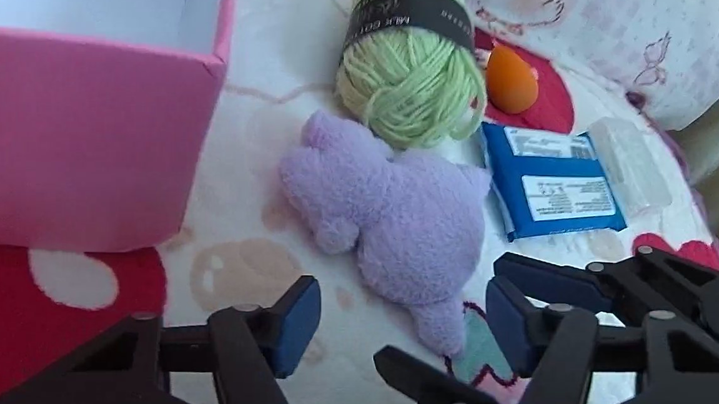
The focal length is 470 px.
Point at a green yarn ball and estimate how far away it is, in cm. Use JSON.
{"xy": [410, 67], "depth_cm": 22.3}
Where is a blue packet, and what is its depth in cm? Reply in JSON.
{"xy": [557, 182], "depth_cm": 29.8}
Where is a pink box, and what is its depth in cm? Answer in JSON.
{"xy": [52, 141], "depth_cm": 9.0}
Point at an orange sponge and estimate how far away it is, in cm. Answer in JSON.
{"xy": [511, 82], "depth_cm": 33.4}
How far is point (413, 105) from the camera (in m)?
0.230
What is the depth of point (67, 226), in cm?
12.6
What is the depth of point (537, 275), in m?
0.187
